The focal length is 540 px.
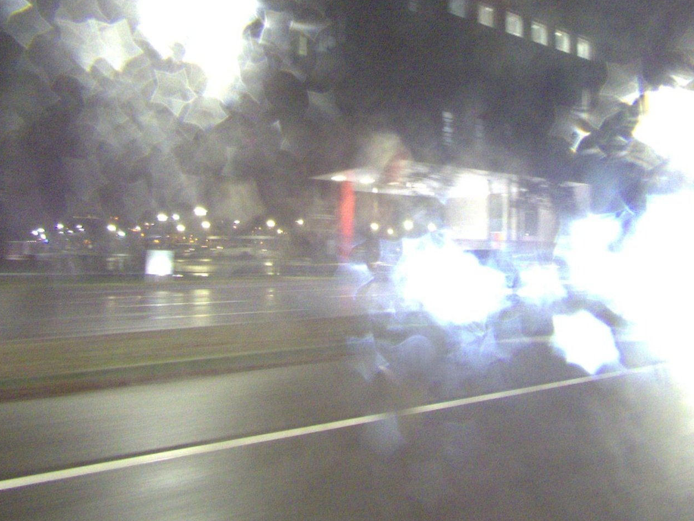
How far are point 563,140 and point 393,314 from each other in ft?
98.4

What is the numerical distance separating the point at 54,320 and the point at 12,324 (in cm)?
77

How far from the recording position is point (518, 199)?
118ft

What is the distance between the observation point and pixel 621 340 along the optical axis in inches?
344

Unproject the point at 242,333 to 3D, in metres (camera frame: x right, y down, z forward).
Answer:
(-1.37, 0.91, 7.10)

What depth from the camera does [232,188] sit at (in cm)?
3080

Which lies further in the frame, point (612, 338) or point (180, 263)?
point (180, 263)

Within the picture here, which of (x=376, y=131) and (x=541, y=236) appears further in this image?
(x=541, y=236)

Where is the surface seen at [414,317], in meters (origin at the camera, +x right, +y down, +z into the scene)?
(1.08, 0.87, 8.77)

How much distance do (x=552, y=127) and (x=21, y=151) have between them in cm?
2943

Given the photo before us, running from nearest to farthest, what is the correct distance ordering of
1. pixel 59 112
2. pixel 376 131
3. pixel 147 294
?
pixel 59 112
pixel 147 294
pixel 376 131

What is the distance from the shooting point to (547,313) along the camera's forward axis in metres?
10.0

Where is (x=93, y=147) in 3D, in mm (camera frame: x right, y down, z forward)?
(-9151, -3901, 19051)

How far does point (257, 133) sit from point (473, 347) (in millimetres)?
21359

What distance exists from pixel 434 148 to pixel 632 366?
2518 cm

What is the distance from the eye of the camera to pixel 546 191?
113 ft

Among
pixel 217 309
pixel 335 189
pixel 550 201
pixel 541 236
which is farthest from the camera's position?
pixel 541 236

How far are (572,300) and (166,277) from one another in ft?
47.0

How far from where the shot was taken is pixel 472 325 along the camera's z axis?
8570 millimetres

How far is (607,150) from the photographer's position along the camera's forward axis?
51.5 m

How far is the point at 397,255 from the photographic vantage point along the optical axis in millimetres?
36301

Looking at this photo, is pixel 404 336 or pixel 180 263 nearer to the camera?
pixel 404 336

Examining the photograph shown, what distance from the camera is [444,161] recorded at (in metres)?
29.2
